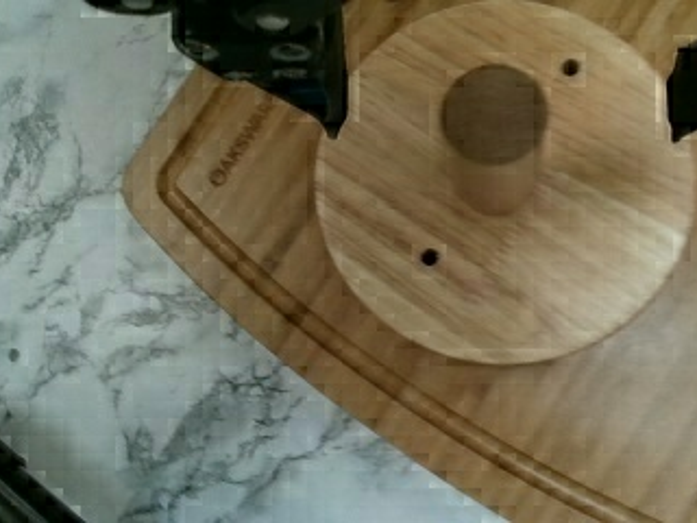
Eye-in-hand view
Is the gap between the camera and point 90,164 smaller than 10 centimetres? No.
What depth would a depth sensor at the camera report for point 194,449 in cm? 30.8 centimetres.
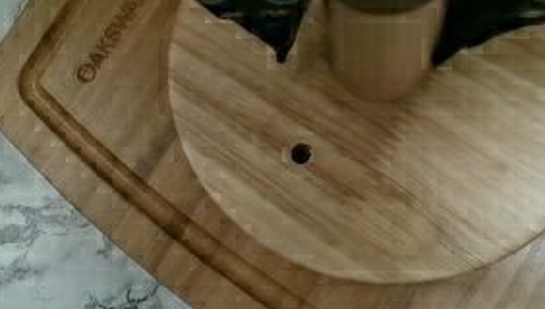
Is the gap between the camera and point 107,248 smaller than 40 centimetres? Yes.
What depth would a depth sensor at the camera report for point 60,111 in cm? 23.2 centimetres.
